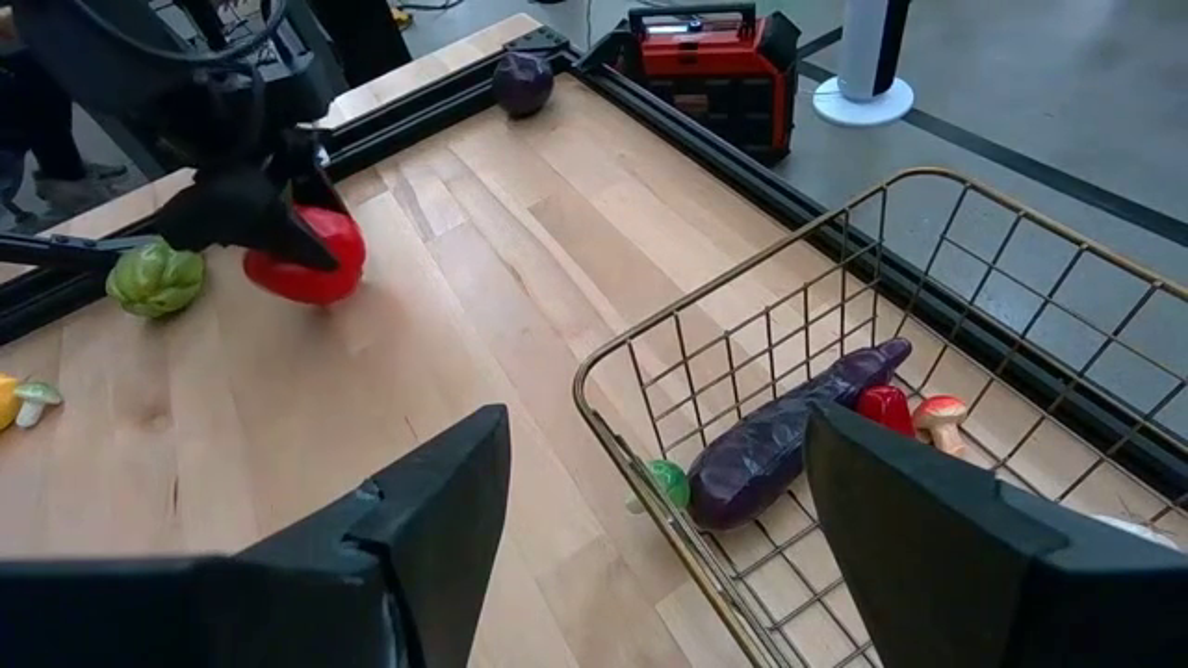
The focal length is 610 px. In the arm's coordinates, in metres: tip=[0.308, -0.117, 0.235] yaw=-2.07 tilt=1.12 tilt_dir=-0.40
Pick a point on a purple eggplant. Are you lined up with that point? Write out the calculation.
Purple eggplant: at (789, 442)
Going straight down, the gripper lands: below the image
Offset right in the image ≈ 0.054 m
Offset up in the image ≈ 0.117 m
Image right, in the arm's axes = (cos(yaw), sin(yaw)) = (cos(-2.07), sin(-2.07)) = (-0.479, -0.878)
Image up, in the arm's axes = (-sin(yaw), cos(yaw)) = (0.878, -0.479)
Move = offset right × image right + offset up × image up = 0.054 × (-0.479, -0.878) + 0.117 × (0.878, -0.479) = (0.077, -0.103) m
New position = tip + move = (0.308, -0.117) + (0.077, -0.103) = (0.385, -0.220) m
Distance to move = √(0.077² + (-0.103)²) = 0.129 m
Lined up (within 0.02 m)? 0.129 ≥ 0.02, so no
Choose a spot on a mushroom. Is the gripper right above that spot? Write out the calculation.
Mushroom: at (942, 420)
Going straight down, the gripper lands: below the image
Offset right in the image ≈ 0.142 m
Offset up in the image ≈ 0.133 m
Image right, in the arm's axes = (cos(yaw), sin(yaw)) = (cos(-2.07), sin(-2.07)) = (-0.479, -0.878)
Image up, in the arm's axes = (-sin(yaw), cos(yaw)) = (0.878, -0.479)
Move = offset right × image right + offset up × image up = 0.142 × (-0.479, -0.878) + 0.133 × (0.878, -0.479) = (0.049, -0.188) m
New position = tip + move = (0.308, -0.117) + (0.049, -0.188) = (0.357, -0.305) m
Distance to move = √(0.049² + (-0.188)²) = 0.194 m
Lined up (within 0.02 m)? 0.194 ≥ 0.02, so no
